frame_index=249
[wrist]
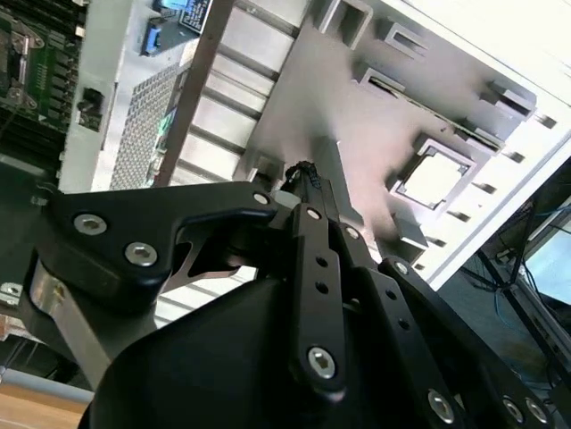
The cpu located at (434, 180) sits 340 mm from the camera.
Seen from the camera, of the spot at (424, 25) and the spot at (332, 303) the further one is the spot at (424, 25).
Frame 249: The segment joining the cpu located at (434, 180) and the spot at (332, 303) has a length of 295 mm.
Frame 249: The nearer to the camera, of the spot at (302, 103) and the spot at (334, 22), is the spot at (334, 22).
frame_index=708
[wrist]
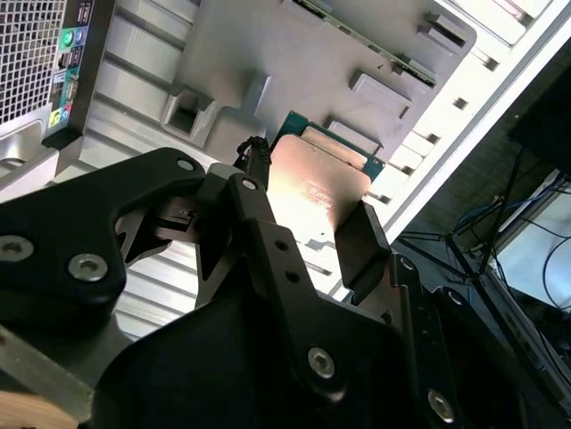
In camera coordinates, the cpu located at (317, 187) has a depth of 150 mm.
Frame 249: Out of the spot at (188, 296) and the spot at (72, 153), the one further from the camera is the spot at (188, 296).
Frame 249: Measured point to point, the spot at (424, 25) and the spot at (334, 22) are 74 mm apart.
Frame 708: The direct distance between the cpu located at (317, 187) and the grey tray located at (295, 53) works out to 200 mm.
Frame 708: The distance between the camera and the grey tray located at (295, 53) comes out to 305 mm.
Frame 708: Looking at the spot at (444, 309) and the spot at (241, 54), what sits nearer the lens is the spot at (444, 309).
